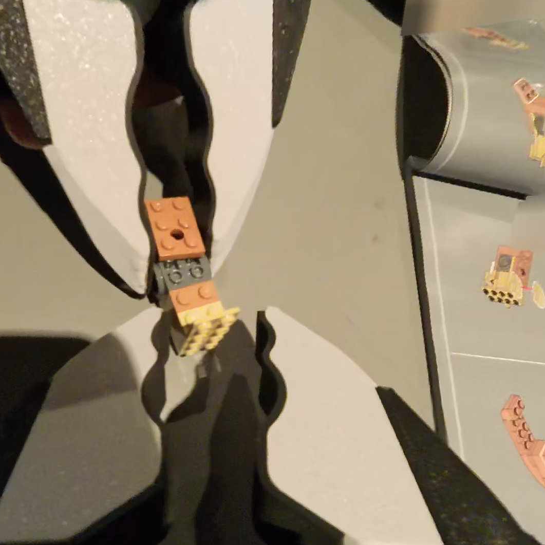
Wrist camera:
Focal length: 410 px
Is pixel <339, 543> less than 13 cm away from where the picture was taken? Yes.
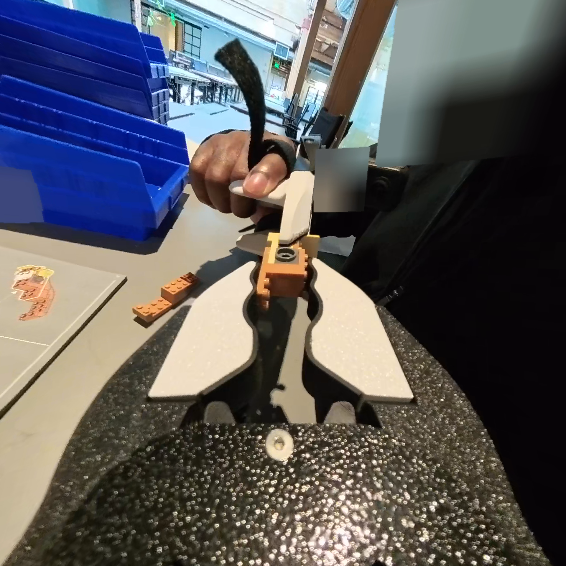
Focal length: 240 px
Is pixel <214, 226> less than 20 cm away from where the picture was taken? No.
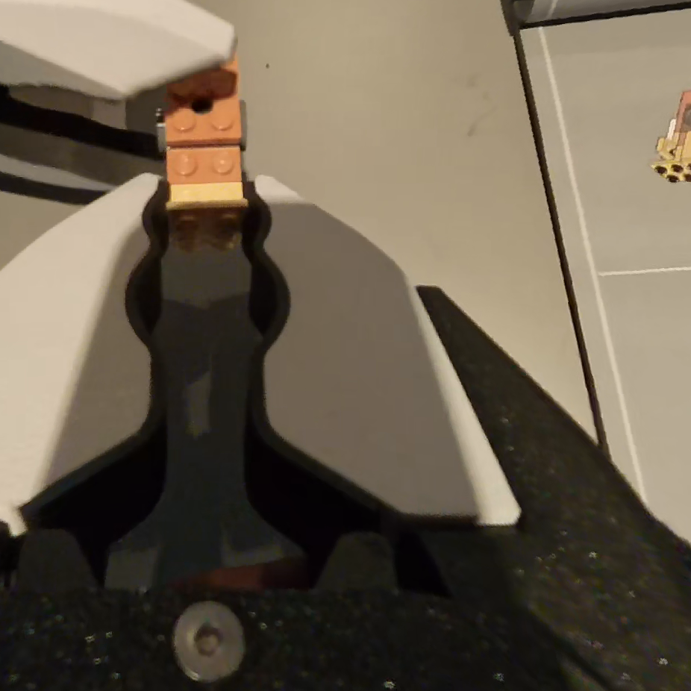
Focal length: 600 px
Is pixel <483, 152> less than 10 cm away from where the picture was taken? No.
